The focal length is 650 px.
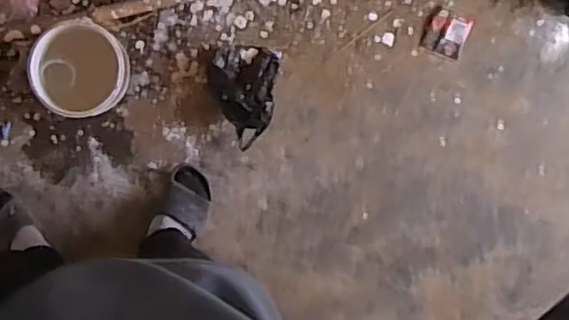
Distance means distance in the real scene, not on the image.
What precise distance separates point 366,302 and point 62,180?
716 millimetres

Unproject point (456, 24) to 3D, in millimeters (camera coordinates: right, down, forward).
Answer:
(357, -287, 1443)

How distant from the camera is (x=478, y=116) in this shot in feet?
4.822

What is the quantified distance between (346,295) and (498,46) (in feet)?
2.035

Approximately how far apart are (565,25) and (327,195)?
0.613m

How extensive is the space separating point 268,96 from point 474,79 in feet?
1.454

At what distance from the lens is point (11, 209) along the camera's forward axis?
128.6 centimetres

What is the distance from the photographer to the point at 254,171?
1.423 meters

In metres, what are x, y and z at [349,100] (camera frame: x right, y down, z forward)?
(0.136, -0.129, 1.443)

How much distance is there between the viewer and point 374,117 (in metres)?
1.450

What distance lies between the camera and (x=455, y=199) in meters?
1.494

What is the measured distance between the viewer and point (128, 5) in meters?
1.331

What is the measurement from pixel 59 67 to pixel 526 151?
102.3cm

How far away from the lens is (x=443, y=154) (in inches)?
58.00

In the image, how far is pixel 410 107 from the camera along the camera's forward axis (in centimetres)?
145.1

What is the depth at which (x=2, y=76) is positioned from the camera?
1.299 m

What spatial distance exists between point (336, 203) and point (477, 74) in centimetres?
40.3

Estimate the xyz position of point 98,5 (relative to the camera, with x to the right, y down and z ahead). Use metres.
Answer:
(-0.396, -0.330, 1.338)
